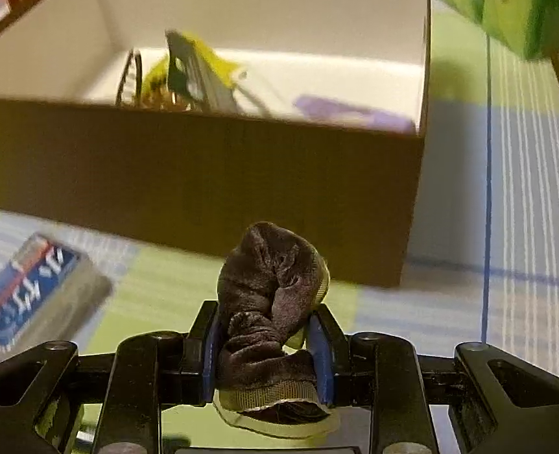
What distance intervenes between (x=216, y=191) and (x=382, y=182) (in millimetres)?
87

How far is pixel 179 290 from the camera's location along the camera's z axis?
293 mm

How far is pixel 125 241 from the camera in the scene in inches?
12.63

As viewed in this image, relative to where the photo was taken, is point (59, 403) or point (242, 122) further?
point (242, 122)

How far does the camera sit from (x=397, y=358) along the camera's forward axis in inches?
3.45

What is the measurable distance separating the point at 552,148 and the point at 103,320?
35.3 centimetres

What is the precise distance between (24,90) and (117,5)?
14.4 centimetres

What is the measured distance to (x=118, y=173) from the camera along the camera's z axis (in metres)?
0.262

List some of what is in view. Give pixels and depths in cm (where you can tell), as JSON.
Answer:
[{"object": "blue-labelled clear pack", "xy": [39, 292]}, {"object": "dark brown sock", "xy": [269, 301], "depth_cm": 12.9}]

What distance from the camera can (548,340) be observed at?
9.62 inches

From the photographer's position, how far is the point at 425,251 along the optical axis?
29.4 centimetres

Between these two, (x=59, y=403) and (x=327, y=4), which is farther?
(x=327, y=4)

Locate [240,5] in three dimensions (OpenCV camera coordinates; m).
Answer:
(-0.036, -0.206, 0.419)

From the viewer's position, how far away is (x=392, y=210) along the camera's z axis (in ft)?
0.740

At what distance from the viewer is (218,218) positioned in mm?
269

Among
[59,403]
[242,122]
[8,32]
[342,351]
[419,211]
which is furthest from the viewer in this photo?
[8,32]

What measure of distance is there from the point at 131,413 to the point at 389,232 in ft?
0.620

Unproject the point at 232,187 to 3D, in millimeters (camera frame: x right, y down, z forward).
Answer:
(-24, -20, 243)
